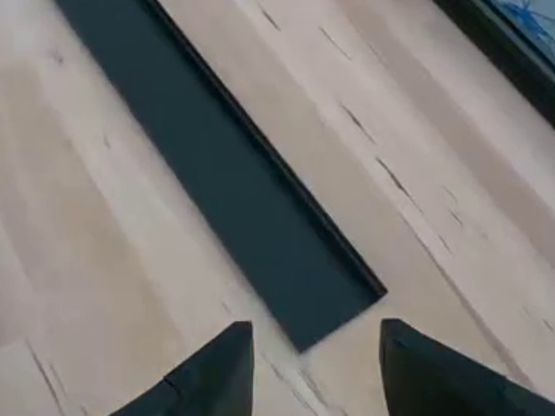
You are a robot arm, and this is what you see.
Compared with the jaws, is the flat black bar on the left or the right?
left
Going 10in along the direction the fingers point: short of the flat black bar still? Return a boolean.
false
